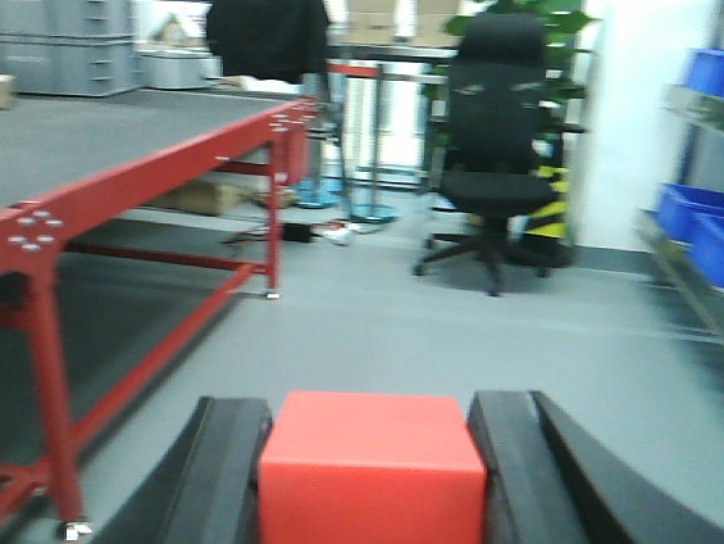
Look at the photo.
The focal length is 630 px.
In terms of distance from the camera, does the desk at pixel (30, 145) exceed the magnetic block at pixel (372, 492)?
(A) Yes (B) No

(A) Yes

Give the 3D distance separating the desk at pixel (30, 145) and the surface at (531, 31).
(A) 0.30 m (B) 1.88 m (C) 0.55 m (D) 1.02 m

(B) 1.88 m

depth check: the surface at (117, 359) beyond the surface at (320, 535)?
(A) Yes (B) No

(A) Yes

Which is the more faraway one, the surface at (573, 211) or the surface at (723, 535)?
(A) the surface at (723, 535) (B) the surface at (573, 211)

(B) the surface at (573, 211)

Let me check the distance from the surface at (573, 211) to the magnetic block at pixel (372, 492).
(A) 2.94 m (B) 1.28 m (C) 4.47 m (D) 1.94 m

(A) 2.94 m

